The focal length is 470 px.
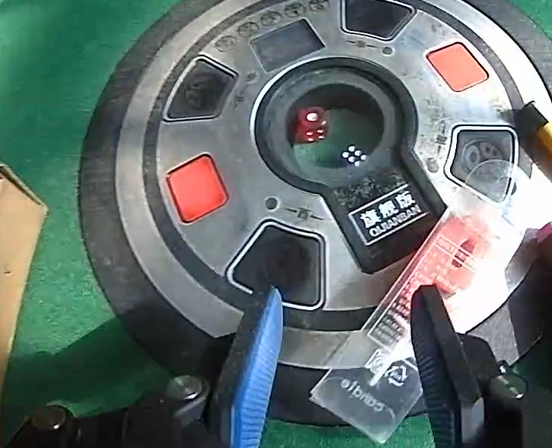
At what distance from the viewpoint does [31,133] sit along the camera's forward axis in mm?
215

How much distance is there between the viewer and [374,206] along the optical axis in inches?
6.78

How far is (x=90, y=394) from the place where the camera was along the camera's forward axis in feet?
0.545

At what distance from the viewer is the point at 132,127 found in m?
0.203

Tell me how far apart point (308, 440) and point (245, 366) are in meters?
0.077

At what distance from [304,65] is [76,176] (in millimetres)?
116

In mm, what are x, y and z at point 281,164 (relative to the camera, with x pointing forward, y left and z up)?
(184, -2, 24)

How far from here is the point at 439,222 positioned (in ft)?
0.526

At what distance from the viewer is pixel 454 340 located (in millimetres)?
90

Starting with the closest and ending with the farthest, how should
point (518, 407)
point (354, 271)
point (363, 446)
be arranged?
point (518, 407)
point (363, 446)
point (354, 271)

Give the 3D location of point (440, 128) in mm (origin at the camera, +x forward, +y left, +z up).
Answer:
(177, -67, 38)

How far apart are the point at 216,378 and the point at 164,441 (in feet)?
0.071

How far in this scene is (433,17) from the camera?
19.9 centimetres

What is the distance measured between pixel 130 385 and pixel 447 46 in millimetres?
199

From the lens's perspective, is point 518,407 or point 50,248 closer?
point 518,407

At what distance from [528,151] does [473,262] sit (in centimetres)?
5.5

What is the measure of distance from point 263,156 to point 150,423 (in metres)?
0.131

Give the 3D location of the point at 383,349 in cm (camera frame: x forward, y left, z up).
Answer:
(15.4, -3.6, -4.4)

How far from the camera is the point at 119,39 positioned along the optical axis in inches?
8.92

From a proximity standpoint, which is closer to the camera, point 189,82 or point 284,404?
point 284,404

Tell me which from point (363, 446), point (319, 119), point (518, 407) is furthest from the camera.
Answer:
point (319, 119)

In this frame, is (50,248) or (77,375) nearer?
(77,375)

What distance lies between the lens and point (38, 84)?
22.7cm
